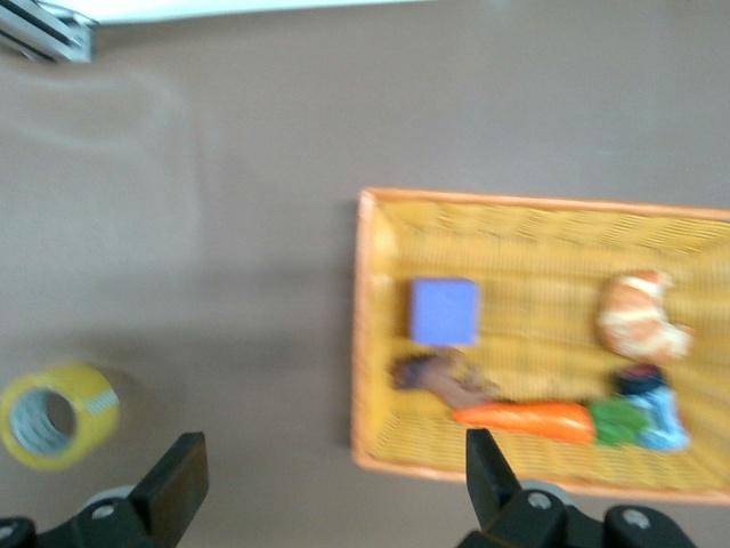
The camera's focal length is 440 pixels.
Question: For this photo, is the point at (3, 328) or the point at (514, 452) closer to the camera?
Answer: the point at (514, 452)

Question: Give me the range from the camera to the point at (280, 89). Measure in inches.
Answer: roughly 19.4 inches

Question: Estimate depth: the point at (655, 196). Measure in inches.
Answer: roughly 18.7 inches

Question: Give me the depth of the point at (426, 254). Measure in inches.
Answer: roughly 19.2 inches

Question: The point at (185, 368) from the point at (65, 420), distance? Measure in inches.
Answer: roughly 6.7 inches

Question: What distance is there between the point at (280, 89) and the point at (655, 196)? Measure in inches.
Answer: roughly 16.9 inches

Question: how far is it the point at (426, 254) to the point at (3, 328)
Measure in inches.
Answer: roughly 20.5 inches

